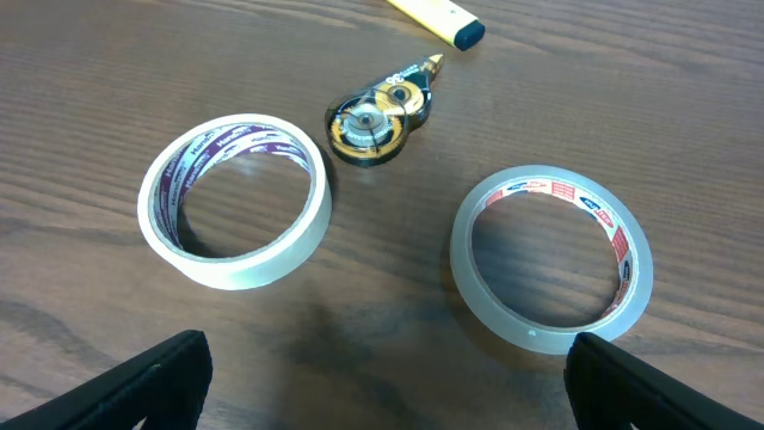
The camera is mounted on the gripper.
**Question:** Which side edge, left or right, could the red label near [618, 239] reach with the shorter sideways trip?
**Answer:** right

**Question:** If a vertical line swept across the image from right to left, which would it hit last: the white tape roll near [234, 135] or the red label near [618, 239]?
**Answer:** the white tape roll

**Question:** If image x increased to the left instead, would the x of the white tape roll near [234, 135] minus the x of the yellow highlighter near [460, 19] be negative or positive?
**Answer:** positive

